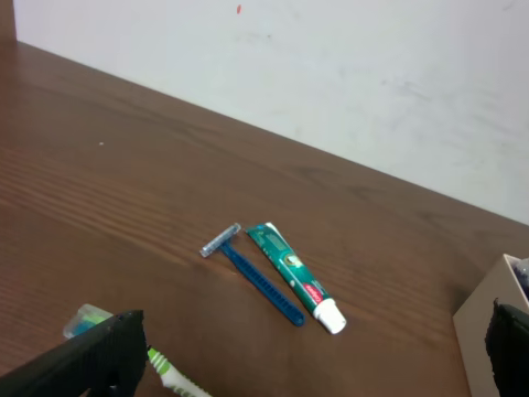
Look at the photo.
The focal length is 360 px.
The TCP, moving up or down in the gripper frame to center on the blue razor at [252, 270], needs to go 5.1 inches down.
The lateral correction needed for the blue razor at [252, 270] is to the left.
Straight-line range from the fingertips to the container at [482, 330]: 1.7 inches.
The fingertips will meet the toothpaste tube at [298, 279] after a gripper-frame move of 0.4 inches to the left, 5.3 inches down and 7.4 inches forward.
